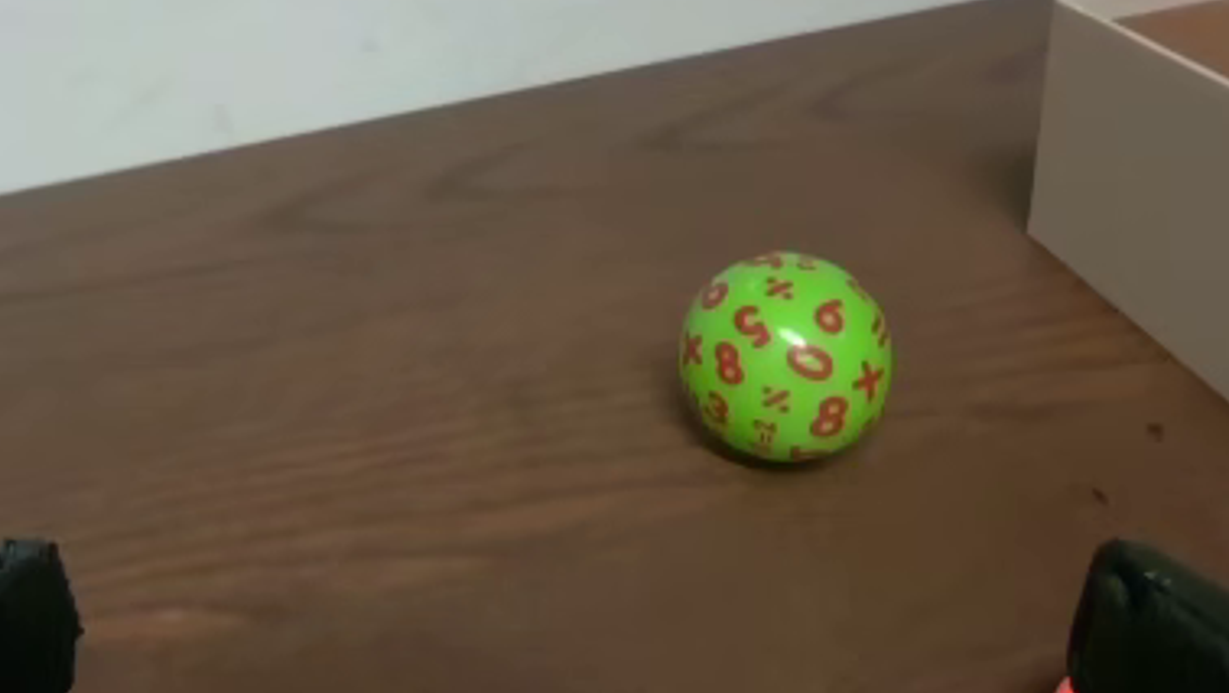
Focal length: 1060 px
| the green numbered ball width, estimated | 6 cm |
| camera depth of the green numbered ball | 31 cm |
